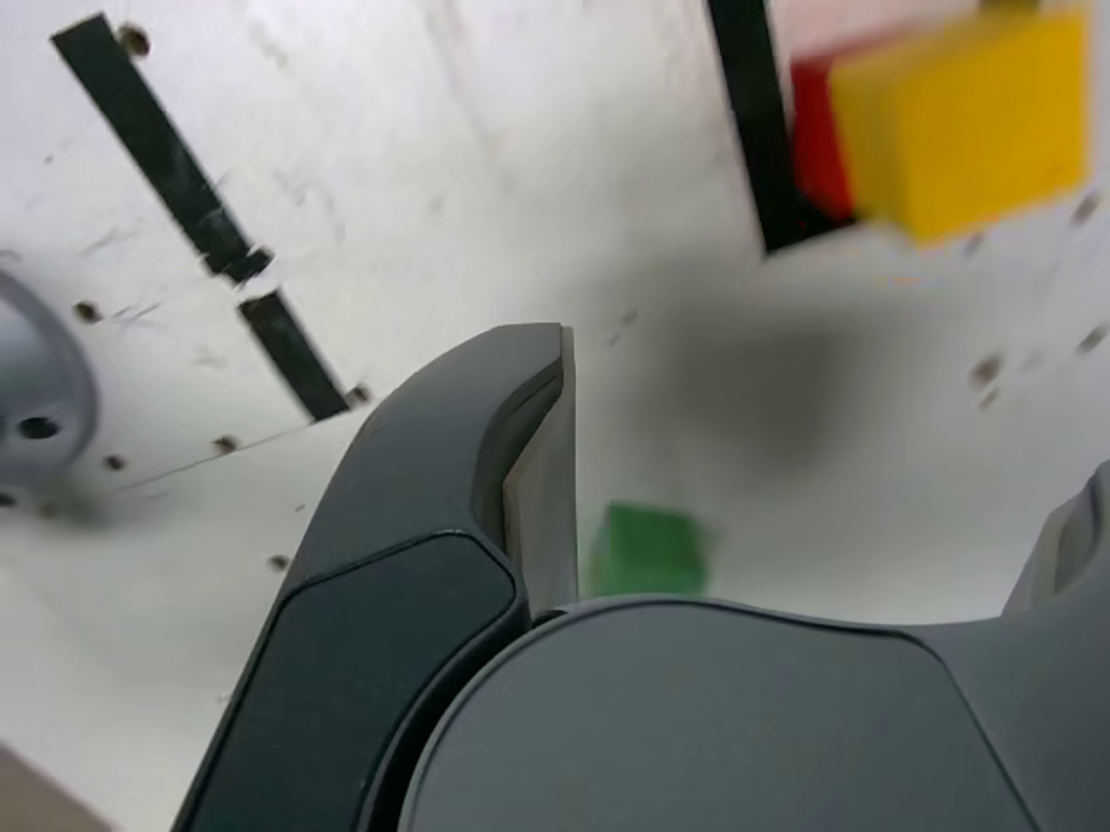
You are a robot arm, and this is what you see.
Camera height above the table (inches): 9.4
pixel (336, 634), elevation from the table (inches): 7.6
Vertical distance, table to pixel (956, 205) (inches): 3.2
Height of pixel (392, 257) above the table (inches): 0.0
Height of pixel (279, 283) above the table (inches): 0.0
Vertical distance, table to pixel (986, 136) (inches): 3.2
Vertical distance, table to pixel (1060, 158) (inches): 3.2
